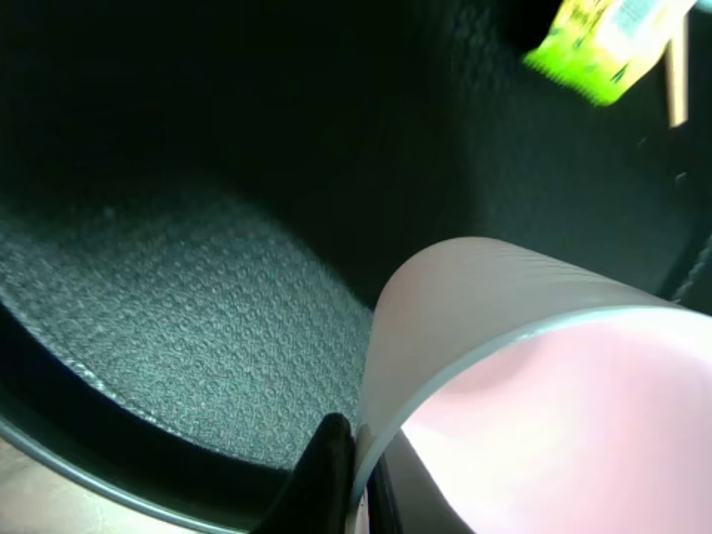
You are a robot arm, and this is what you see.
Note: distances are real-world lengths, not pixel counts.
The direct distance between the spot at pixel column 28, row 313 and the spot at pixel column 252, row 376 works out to 7 centimeters.
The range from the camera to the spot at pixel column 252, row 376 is 16 centimeters.
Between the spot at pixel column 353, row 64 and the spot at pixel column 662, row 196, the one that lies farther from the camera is the spot at pixel column 662, row 196.
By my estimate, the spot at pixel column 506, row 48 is 17 centimeters from the camera.
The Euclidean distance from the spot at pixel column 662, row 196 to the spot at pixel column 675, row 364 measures 14 centimeters.
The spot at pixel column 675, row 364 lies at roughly 11 centimeters from the camera.
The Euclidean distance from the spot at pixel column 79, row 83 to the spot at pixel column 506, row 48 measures 14 centimeters.
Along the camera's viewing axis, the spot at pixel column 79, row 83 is 13 centimeters out.
